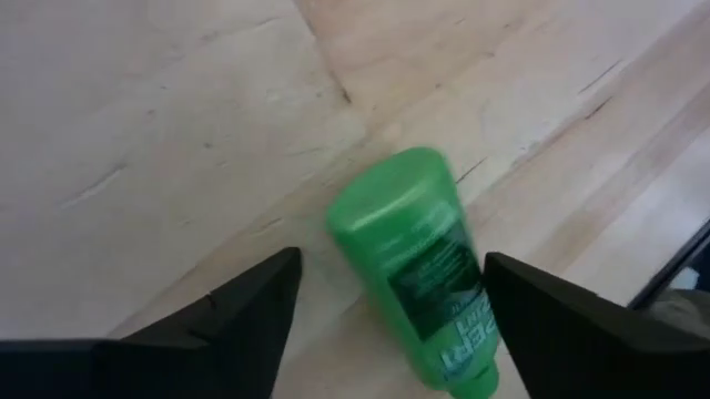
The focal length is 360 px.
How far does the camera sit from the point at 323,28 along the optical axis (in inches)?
3.13

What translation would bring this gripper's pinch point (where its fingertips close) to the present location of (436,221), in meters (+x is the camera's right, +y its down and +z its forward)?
(0.009, -0.015, -0.022)

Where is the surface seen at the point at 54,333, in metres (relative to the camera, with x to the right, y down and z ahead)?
(-0.066, 0.029, 0.078)

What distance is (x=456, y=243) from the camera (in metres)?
0.093

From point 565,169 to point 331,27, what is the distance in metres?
0.097

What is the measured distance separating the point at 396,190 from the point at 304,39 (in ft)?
0.129

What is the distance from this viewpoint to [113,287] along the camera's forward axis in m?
0.079

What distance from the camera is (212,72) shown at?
7.4cm

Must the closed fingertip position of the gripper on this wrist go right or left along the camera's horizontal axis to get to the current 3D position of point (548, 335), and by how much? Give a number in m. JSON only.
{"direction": "right", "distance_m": 0.030}

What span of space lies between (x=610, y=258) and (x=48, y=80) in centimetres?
19.9

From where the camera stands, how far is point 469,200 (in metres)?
0.114

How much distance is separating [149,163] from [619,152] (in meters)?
0.158

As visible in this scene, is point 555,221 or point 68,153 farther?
point 555,221

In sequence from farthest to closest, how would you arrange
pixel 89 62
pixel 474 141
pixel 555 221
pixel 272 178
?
1. pixel 555 221
2. pixel 474 141
3. pixel 272 178
4. pixel 89 62

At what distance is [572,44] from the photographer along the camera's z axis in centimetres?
11.1

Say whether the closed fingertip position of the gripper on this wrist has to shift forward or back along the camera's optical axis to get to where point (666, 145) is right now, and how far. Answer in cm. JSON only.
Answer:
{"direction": "forward", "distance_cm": 3.9}

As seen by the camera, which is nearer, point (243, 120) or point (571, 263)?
point (243, 120)

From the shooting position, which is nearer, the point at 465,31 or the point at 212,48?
the point at 212,48

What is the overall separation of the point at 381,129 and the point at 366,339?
6.7 centimetres

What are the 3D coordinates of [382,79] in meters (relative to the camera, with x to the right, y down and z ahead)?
(0.006, -0.031, 0.089)

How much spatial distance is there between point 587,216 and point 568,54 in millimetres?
65

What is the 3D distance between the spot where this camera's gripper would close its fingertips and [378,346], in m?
0.030

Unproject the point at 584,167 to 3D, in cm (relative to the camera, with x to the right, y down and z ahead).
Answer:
(8.3, -1.3, 13.1)

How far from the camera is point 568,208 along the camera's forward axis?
5.34 inches

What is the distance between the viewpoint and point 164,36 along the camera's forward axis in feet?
0.224

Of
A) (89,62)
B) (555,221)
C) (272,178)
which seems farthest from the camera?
(555,221)

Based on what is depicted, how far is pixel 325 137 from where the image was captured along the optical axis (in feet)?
0.288
